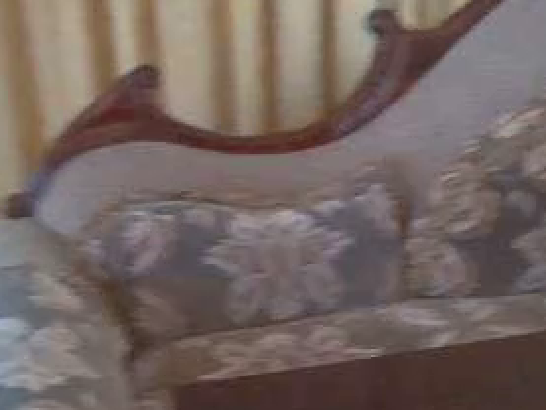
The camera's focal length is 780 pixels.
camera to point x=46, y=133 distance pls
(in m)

~2.220 meters

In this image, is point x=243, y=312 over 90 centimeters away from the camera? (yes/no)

Yes

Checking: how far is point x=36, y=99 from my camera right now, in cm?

~220.3 centimeters

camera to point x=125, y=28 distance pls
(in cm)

~219.6 centimeters

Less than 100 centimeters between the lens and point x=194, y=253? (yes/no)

No

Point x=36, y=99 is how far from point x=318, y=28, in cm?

~83.1 centimeters

